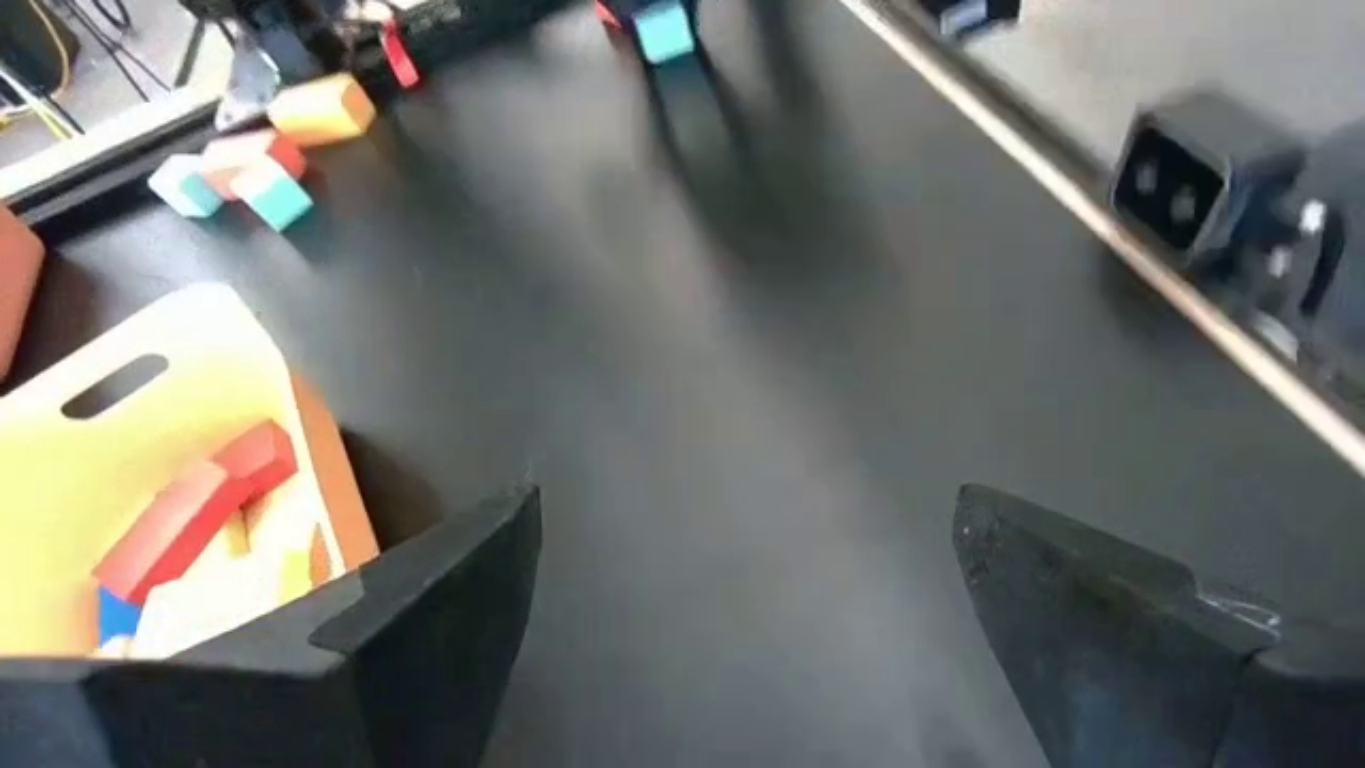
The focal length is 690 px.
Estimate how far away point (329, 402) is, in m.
0.360
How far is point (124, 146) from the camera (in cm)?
58.7
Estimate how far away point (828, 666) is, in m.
0.228
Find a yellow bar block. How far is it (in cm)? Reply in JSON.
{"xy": [320, 109], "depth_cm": 50.4}
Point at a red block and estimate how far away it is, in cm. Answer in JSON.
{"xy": [193, 508], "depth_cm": 29.5}
